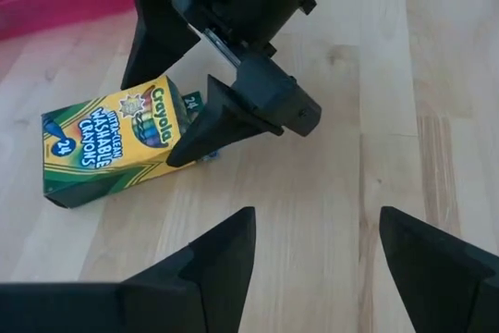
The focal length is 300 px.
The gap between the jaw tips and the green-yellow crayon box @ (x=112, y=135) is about 184 millimeters.
